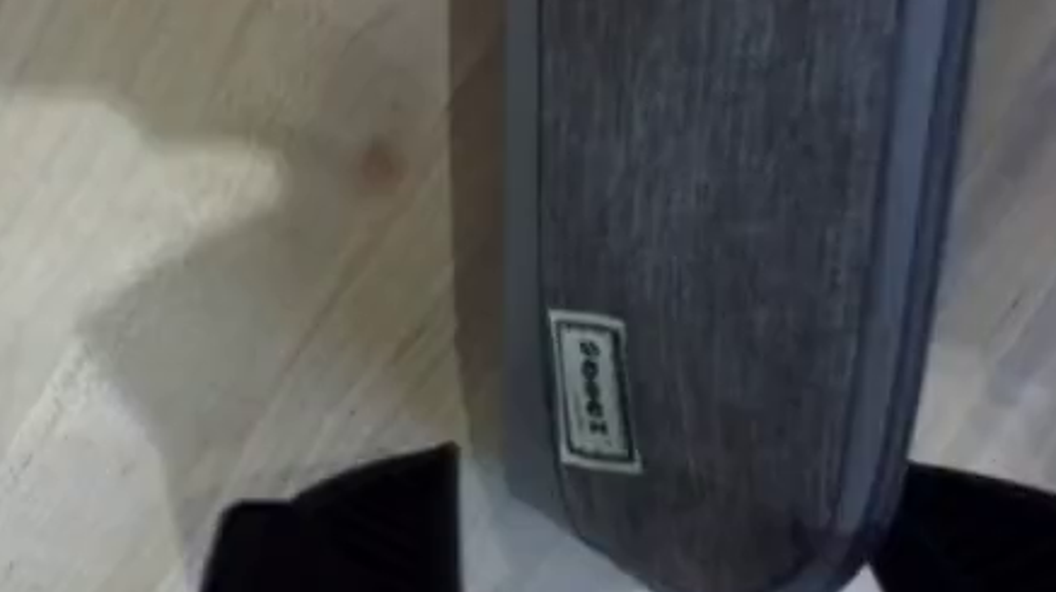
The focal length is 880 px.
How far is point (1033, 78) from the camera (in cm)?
25.8
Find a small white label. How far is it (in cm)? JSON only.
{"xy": [593, 392], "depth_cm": 19.2}
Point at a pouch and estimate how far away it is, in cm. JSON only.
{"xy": [721, 274], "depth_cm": 17.1}
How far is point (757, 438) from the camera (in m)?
0.175
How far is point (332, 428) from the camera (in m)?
0.226
